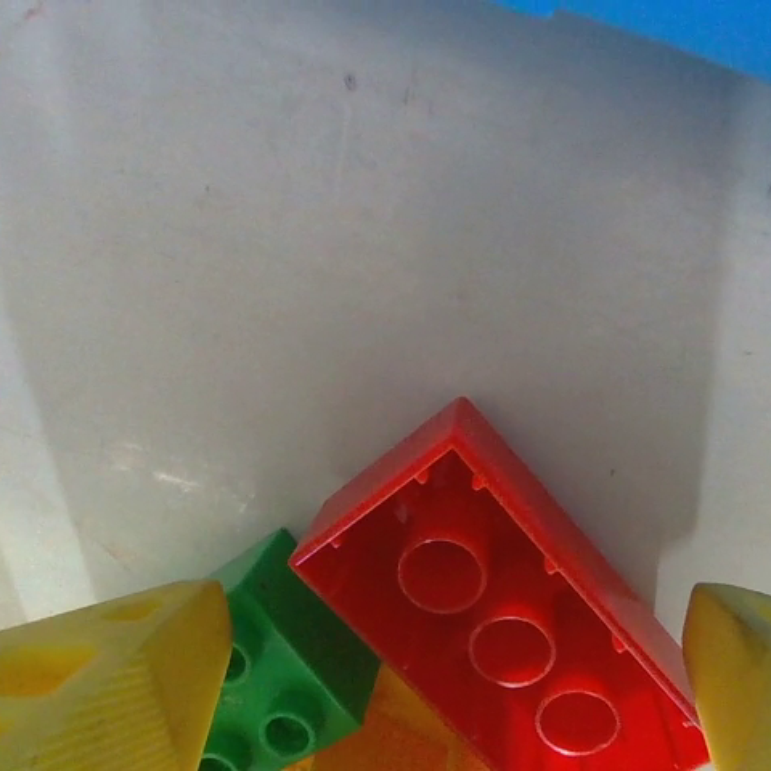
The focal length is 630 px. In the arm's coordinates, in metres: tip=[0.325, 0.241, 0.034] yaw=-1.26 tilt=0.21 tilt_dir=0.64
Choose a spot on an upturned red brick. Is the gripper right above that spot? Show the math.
Upturned red brick: pixel (500, 601)
Where the gripper would land: (457, 611)
Offset right in the image ≈ 0.006 m
Offset up in the image ≈ 0.003 m
Image right, in the arm's axes = (cos(yaw), sin(yaw)) = (cos(-1.26), sin(-1.26)) = (0.306, -0.952)
Image up, in the arm's axes = (-sin(yaw), cos(yaw)) = (0.952, 0.306)
Move = offset right × image right + offset up × image up = 0.006 × (0.306, -0.952) + 0.003 × (0.952, 0.306) = (0.005, -0.005) m
Goal = tip + move = (0.325, 0.241) + (0.005, -0.005) = (0.330, 0.236) m
Distance to move = √(0.005² + (-0.005)²) = 0.007 m
Lined up (within 0.02 m)? 0.007 < 0.02, so yes
